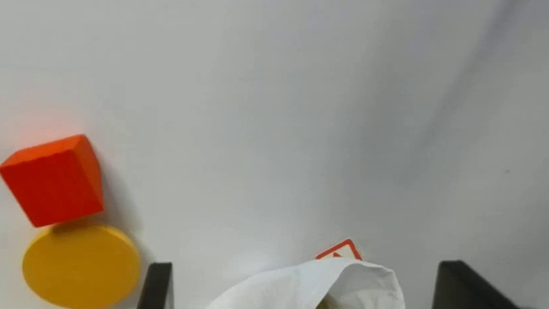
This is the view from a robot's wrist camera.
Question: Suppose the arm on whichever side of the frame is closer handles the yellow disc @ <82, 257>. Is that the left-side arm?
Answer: yes

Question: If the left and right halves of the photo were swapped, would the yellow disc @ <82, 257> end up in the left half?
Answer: no

